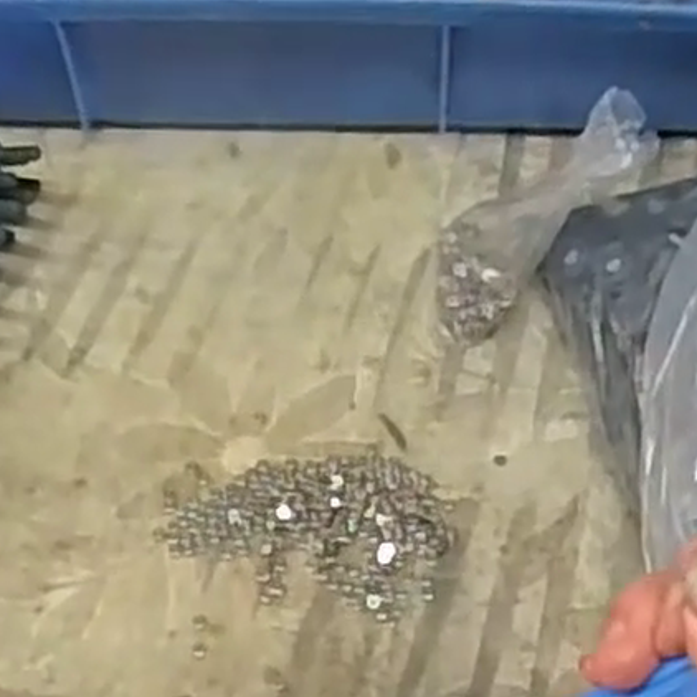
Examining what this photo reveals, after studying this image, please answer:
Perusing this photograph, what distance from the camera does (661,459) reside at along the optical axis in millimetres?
388

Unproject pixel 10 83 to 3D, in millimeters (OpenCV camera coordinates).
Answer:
(-134, -105, 525)

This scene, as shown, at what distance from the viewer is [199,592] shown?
412mm

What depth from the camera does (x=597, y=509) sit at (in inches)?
16.96

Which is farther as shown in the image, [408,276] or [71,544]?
[408,276]

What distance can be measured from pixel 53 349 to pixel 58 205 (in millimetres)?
76

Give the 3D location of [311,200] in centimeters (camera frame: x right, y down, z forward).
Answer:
(-1.5, -6.0, 52.4)

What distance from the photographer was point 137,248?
1.680 ft

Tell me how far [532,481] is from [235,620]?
11.4 cm

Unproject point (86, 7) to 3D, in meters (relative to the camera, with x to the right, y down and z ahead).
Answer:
(-0.096, -0.125, 0.486)

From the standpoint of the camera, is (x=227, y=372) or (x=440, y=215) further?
(x=440, y=215)

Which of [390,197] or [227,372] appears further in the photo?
[390,197]

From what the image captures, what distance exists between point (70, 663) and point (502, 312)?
0.657 ft

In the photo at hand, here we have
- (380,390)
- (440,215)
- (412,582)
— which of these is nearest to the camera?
(412,582)

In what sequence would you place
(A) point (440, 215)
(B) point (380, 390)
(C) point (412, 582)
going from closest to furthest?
(C) point (412, 582) < (B) point (380, 390) < (A) point (440, 215)

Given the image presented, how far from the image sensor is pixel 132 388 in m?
0.465

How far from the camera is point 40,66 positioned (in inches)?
20.20

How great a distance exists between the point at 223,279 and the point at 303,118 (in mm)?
88

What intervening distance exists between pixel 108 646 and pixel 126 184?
0.210 m

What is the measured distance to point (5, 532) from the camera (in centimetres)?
42.8

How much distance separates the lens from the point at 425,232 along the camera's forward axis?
1.679ft

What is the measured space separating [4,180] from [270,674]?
22.2 cm

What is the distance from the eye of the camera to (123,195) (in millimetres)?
530
